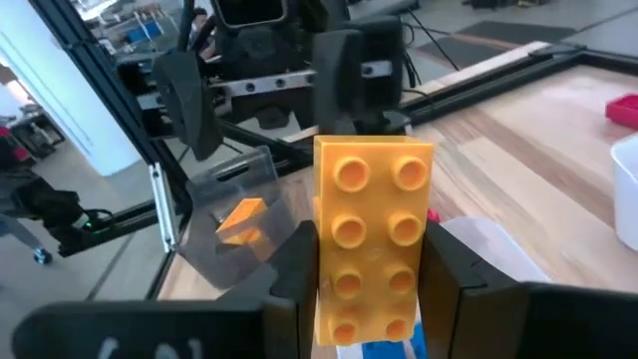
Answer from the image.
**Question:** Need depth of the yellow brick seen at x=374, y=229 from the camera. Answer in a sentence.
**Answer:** The range from the camera to the yellow brick seen at x=374, y=229 is 9.5 centimetres.

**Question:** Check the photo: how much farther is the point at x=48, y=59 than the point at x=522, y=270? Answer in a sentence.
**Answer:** The depth gap between the point at x=522, y=270 and the farther point at x=48, y=59 is 299.9 centimetres.

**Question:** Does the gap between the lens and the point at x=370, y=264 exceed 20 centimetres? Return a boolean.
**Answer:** false

